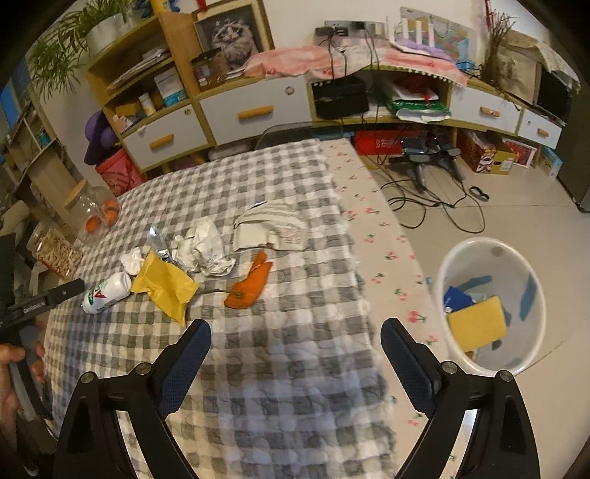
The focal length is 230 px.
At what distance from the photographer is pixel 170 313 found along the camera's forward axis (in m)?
0.233

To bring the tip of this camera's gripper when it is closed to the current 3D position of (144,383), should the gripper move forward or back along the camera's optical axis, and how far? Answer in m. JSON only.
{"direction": "back", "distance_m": 0.072}

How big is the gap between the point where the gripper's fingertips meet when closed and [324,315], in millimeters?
90

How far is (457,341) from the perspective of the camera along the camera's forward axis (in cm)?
23.1

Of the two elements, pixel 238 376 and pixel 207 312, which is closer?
pixel 238 376

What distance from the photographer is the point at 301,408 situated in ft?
0.547

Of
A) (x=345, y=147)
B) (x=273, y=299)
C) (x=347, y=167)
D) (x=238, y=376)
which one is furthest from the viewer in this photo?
(x=345, y=147)

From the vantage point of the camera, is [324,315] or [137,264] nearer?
[324,315]

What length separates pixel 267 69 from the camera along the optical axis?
1.732ft

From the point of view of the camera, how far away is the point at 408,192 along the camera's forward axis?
71.4 cm

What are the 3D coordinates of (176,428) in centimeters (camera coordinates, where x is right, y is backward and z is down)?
(-12.4, -16.3, 17.6)

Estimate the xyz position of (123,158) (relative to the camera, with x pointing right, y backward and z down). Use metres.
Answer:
(-0.784, -0.737, -0.461)

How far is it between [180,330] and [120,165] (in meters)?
0.995

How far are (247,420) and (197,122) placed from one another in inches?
33.91

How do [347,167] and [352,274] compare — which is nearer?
[352,274]

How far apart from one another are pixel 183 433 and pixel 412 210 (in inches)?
31.03

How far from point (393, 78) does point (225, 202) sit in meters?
0.897

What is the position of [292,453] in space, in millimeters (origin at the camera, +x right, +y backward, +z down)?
(-3, -143, 167)

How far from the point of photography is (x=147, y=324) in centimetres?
23.8

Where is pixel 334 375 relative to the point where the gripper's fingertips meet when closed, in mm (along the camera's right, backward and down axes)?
(33, -50, 65)

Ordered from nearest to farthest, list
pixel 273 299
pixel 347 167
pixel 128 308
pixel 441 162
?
pixel 273 299 → pixel 128 308 → pixel 347 167 → pixel 441 162

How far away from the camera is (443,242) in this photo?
1.916 feet

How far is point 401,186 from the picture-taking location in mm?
736

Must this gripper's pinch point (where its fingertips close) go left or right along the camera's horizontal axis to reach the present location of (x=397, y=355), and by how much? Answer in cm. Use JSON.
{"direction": "right", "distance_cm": 4.2}

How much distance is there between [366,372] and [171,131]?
929 mm

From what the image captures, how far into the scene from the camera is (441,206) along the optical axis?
65.7cm

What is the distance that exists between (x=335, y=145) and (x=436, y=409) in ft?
1.420
